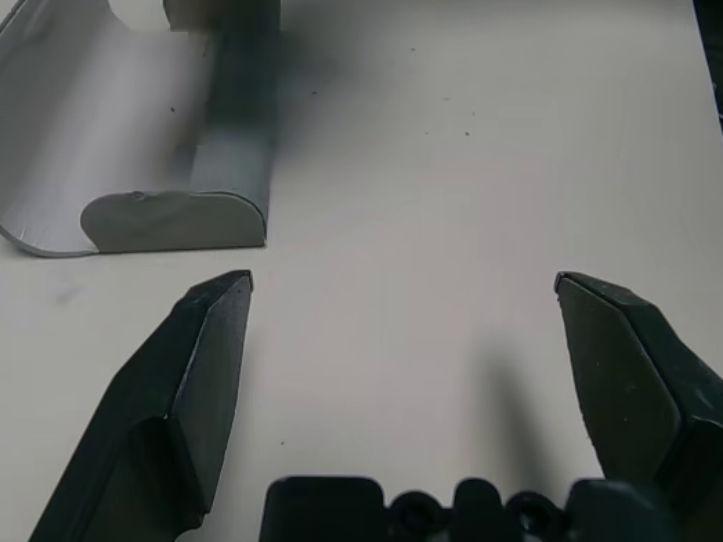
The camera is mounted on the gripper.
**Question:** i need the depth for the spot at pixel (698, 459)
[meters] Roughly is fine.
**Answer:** About 0.08 meters

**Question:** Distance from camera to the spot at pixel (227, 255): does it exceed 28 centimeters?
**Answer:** Nope

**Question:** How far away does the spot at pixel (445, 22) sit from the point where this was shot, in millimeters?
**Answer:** About 281 millimeters

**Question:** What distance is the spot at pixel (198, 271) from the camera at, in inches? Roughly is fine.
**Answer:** About 7 inches

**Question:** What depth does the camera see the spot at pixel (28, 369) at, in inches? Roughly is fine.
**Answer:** About 6 inches

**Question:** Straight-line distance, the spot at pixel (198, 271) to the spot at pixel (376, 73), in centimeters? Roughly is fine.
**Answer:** About 13 centimeters

